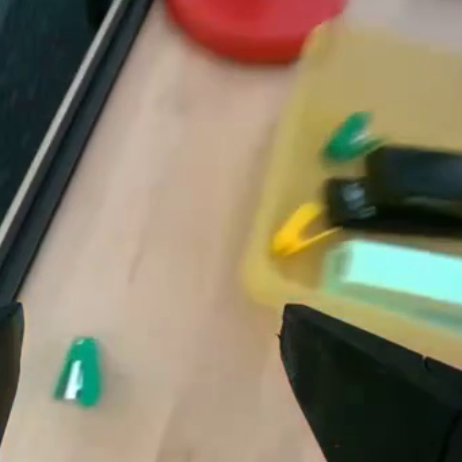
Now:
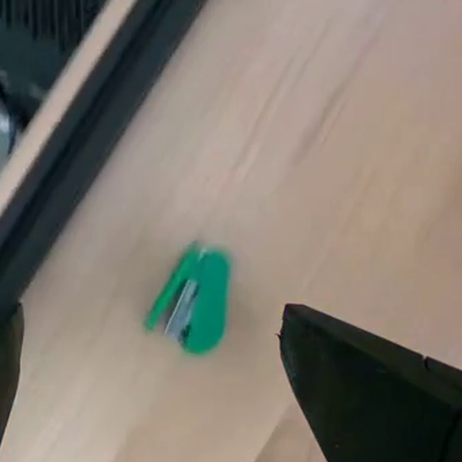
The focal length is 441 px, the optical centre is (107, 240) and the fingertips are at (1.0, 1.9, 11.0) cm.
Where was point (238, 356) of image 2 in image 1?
[115, 408]
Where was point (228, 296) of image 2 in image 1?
[101, 366]
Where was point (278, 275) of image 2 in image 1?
[132, 350]
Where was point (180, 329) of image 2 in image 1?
[73, 392]
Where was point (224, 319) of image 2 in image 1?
[101, 382]
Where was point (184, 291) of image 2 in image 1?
[74, 367]
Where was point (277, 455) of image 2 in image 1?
out of view
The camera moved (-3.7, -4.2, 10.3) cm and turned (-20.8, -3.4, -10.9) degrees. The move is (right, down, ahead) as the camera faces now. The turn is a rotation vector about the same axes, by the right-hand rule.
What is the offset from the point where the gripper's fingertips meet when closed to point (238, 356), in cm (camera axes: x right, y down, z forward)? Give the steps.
Same point in image 1: (115, 408)
Lens distortion: small
With the camera's turn undone = (115, 408) rotated by (20.8, 3.4, 10.9) degrees = (125, 242)
Disparity in y = 242 − 356 = -114 px
Pixels from centre = 242 − 240 = 2 px
Depth = (focal length × move down − pixels from centre × move ahead) / disparity = (441 × (-4.2) − 2 × 10.3) / (-114) = (-1852.2 − 20.6) / (-114) = -1872.8 / (-114) = 16.4 cm
Right of the camera = (x − centre x) × depth / focal length = (238 − 107) × 16.4 / 441 = 4.9 cm
Down from the camera = (y − centre y) × depth / focal length = (356 − 240) × 16.4 / 441 = 4.3 cm
From the fingertips = (right, down, depth) − fingertips = (4.9, 4.3, 16.4) − (1.0, 1.9, 11.0) = (3.9, 2.4, 5.4) cm
Is that point where the fingertips would close? no
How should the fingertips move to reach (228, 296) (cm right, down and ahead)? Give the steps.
Same point in image 1: (101, 366)
Lens distortion: small
With the camera's turn undone = (101, 366) rotated by (20.8, 3.4, 10.9) degrees = (119, 203)
Disparity in x = 119 − 228 = -109 px
Pixels from centre = 119 − 107 = 12 px
Depth = (focal length × move right − pixels from centre × move ahead) / disparity = (441 × (-3.7) − 12 × 10.3) / (-109) = (-1631.7 − 123.6) / (-109) = -1755.3 / (-109) = 16.1 cm
Right of the camera = (x − centre x) × depth / focal length = (228 − 107) × 16.1 / 441 = 4.4 cm
Down from the camera = (y − centre y) × depth / focal length = (296 − 240) × 16.1 / 441 = 2.0 cm
From the fingertips = (right, down, depth) − fingertips = (4.4, 2.0, 16.1) − (1.0, 1.9, 11.0) = (3.4, 0.1, 5.1) cm
Is that point where the fingertips would close? no
